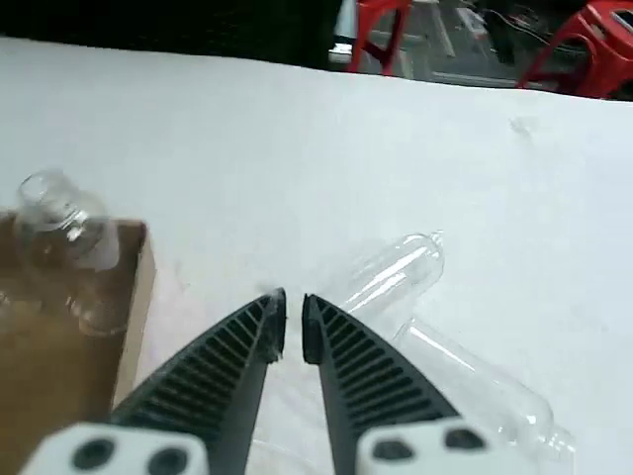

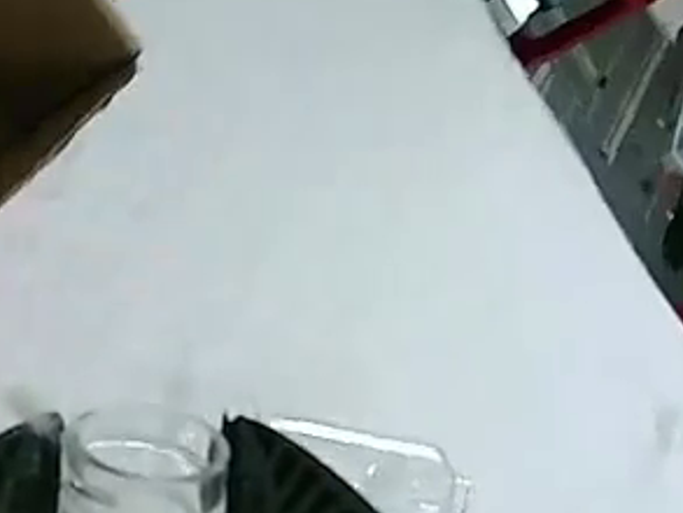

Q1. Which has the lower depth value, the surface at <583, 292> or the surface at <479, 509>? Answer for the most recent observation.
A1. The surface at <479, 509>.

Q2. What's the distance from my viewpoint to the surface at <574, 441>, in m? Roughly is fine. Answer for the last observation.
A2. 0.46 m.

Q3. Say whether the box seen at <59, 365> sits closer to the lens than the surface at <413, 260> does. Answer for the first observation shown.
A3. Yes.

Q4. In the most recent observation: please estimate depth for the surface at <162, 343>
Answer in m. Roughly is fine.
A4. 0.33 m.

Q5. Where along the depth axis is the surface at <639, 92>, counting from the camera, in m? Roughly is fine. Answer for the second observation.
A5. 1.84 m.

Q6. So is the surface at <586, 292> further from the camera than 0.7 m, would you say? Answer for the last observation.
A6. No.

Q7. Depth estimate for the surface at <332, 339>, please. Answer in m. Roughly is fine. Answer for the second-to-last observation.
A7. 0.12 m.

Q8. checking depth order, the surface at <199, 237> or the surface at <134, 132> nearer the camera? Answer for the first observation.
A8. The surface at <199, 237>.

